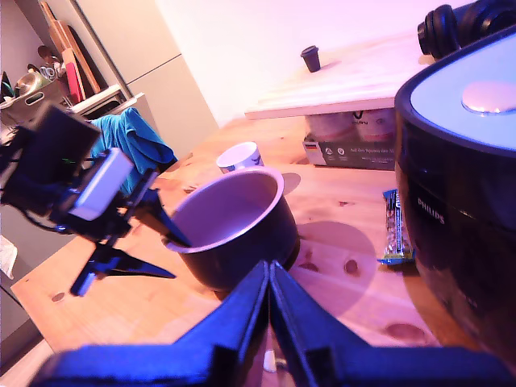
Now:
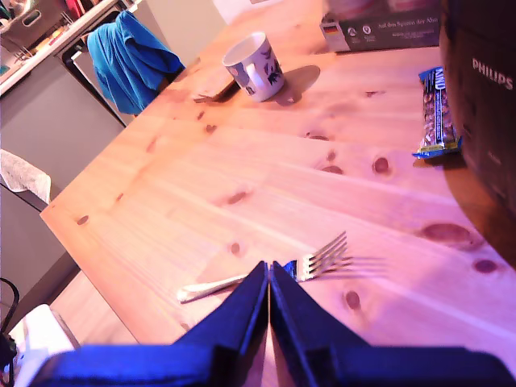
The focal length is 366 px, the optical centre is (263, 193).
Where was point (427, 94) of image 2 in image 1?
[389, 210]
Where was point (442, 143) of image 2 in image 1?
[401, 253]
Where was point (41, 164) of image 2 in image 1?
[11, 234]
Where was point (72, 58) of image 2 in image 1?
hidden
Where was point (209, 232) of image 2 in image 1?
[189, 318]
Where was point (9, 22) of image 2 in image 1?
[12, 100]
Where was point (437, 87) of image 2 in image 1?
[397, 205]
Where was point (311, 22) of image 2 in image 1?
[294, 136]
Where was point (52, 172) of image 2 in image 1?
[20, 244]
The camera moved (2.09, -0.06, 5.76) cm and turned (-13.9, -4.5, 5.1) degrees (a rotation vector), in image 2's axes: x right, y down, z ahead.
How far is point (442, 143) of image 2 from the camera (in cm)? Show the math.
In image 1: (401, 253)
Lens distortion: small
With the camera's turn undone = (401, 253) rotated by (13.9, 4.5, -5.1) degrees = (435, 150)
Parallax in x = 435 − 442 = -7 px, too small to triangulate
Depth ≈ 36.1 cm
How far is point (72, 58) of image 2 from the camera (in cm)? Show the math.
In image 1: hidden, so can't triangulate
Depth ≈ 162.8 cm
